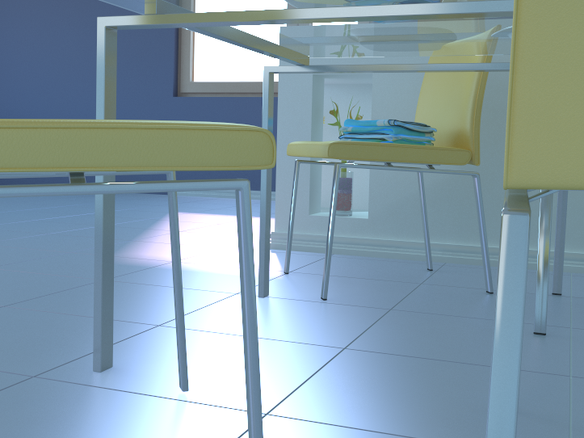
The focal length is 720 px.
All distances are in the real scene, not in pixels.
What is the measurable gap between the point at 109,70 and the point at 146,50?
4.31 meters

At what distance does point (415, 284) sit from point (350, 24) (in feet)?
2.99

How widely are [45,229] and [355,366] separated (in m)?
2.14

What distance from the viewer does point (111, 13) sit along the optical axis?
532cm

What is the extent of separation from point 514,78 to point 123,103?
5.02 metres

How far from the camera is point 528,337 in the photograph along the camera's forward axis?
4.64 feet

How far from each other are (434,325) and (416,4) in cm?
78

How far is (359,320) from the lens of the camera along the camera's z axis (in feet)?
5.01

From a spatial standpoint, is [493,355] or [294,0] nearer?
[493,355]

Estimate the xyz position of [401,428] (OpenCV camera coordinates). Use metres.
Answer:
(0.14, 0.27, 0.94)

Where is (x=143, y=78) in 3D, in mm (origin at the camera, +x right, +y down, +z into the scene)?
(-1090, -1029, 5264)

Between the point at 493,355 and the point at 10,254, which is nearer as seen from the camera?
the point at 493,355

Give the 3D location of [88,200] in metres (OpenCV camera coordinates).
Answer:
(-1.28, -0.12, 4.55)

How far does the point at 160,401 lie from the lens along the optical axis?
3.37 feet

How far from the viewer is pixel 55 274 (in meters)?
1.99

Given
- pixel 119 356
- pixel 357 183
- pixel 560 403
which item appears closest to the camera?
pixel 560 403

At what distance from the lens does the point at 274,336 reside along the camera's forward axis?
4.54 ft

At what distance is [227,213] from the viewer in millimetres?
3900

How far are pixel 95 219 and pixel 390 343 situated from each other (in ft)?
1.92

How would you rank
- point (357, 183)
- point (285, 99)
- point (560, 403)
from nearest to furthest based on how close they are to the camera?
point (560, 403), point (285, 99), point (357, 183)

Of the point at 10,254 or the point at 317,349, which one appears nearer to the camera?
the point at 317,349

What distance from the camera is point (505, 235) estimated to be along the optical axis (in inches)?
23.4

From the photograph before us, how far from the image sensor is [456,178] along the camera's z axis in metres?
2.32
